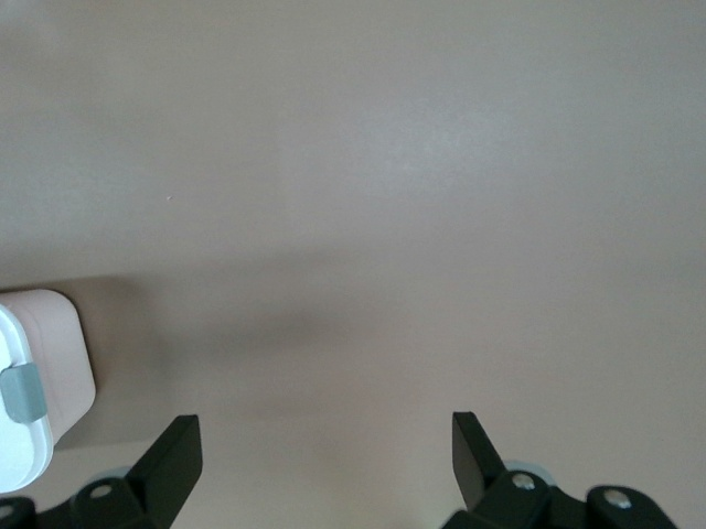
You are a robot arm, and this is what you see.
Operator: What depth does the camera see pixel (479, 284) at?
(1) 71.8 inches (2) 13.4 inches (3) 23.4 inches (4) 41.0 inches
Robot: (3) 23.4 inches
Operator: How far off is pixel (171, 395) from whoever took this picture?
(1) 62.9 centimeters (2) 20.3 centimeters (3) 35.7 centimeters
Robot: (1) 62.9 centimeters
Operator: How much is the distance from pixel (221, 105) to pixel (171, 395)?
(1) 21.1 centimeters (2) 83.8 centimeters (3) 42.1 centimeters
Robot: (3) 42.1 centimeters
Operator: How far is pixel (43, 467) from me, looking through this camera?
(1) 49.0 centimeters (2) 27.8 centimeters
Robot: (1) 49.0 centimeters
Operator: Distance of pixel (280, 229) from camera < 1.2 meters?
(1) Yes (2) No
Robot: (1) Yes
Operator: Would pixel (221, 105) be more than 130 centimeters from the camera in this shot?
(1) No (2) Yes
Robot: (1) No
